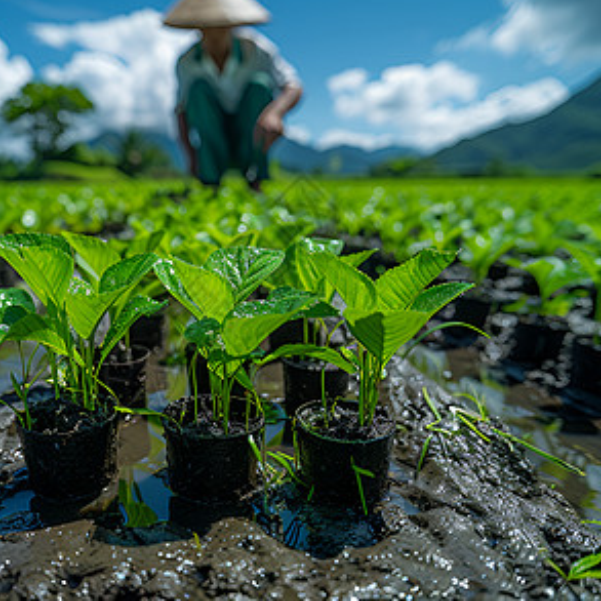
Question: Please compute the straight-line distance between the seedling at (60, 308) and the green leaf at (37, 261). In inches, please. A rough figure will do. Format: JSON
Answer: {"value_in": 2}

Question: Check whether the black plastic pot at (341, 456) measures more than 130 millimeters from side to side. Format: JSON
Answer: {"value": false}

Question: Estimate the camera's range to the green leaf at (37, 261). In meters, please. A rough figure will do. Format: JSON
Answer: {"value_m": 0.51}

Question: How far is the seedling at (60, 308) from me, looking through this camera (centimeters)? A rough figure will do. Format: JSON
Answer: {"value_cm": 55}

